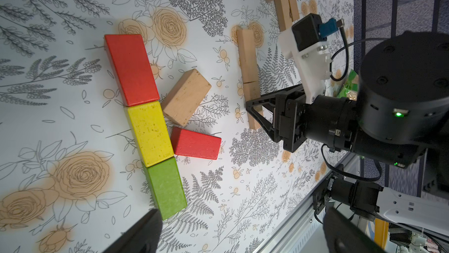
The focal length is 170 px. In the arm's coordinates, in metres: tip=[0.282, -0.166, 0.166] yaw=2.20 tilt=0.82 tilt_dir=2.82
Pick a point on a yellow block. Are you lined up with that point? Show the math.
Yellow block: pixel (144, 115)
Spot straight below the gripper: (170, 167)
Offset right in the image ≈ -0.025 m
Offset up in the image ≈ 0.054 m
Image right, in the arm's axes = (cos(yaw), sin(yaw)) = (cos(2.20), sin(2.20)) = (-0.589, 0.808)
Image up, in the arm's axes = (-sin(yaw), cos(yaw)) = (-0.808, -0.589)
Move = offset right × image right + offset up × image up = -0.025 × (-0.589, 0.808) + 0.054 × (-0.808, -0.589) = (-0.029, -0.052) m
Goal = tip + move = (0.282, -0.166) + (-0.029, -0.052) = (0.253, -0.218) m
Distance to move = √((-0.029)² + (-0.052)²) = 0.060 m
Lined up (within 0.02 m)? 0.060 ≥ 0.02, so no
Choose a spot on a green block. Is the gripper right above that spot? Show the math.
Green block: pixel (162, 174)
Spot straight below the gripper: (170, 167)
Offset right in the image ≈ -0.008 m
Offset up in the image ≈ -0.006 m
Image right, in the arm's axes = (cos(yaw), sin(yaw)) = (cos(2.20), sin(2.20)) = (-0.589, 0.808)
Image up, in the arm's axes = (-sin(yaw), cos(yaw)) = (-0.808, -0.589)
Move = offset right × image right + offset up × image up = -0.008 × (-0.589, 0.808) + (-0.006) × (-0.808, -0.589) = (0.010, -0.003) m
Goal = tip + move = (0.282, -0.166) + (0.010, -0.003) = (0.292, -0.169) m
Distance to move = √(0.010² + (-0.003)²) = 0.010 m
Lined up (within 0.02 m)? 0.010 < 0.02, so yes
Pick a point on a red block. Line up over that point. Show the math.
Red block: pixel (124, 46)
Spot straight below the gripper: (170, 167)
Offset right in the image ≈ -0.041 m
Offset up in the image ≈ 0.112 m
Image right, in the arm's axes = (cos(yaw), sin(yaw)) = (cos(2.20), sin(2.20)) = (-0.589, 0.808)
Image up, in the arm's axes = (-sin(yaw), cos(yaw)) = (-0.808, -0.589)
Move = offset right × image right + offset up × image up = -0.041 × (-0.589, 0.808) + 0.112 × (-0.808, -0.589) = (-0.066, -0.099) m
Goal = tip + move = (0.282, -0.166) + (-0.066, -0.099) = (0.216, -0.265) m
Distance to move = √((-0.066)² + (-0.099)²) = 0.119 m
Lined up before the move (within 0.02 m)? 0.119 ≥ 0.02, so no
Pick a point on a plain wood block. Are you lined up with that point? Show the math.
Plain wood block: pixel (180, 103)
Spot straight below the gripper: (170, 167)
Offset right in the image ≈ 0.011 m
Offset up in the image ≈ 0.066 m
Image right, in the arm's axes = (cos(yaw), sin(yaw)) = (cos(2.20), sin(2.20)) = (-0.589, 0.808)
Image up, in the arm's axes = (-sin(yaw), cos(yaw)) = (-0.808, -0.589)
Move = offset right × image right + offset up × image up = 0.011 × (-0.589, 0.808) + 0.066 × (-0.808, -0.589) = (-0.060, -0.030) m
Goal = tip + move = (0.282, -0.166) + (-0.060, -0.030) = (0.222, -0.196) m
Distance to move = √((-0.060)² + (-0.030)²) = 0.067 m
Lined up (within 0.02 m)? 0.067 ≥ 0.02, so no
